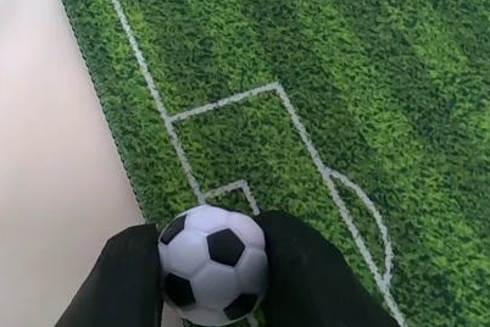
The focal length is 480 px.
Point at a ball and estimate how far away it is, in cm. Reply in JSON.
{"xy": [211, 247], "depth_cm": 8.5}
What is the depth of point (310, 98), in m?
0.12
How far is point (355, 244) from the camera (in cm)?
11.0
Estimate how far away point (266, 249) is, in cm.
8.7
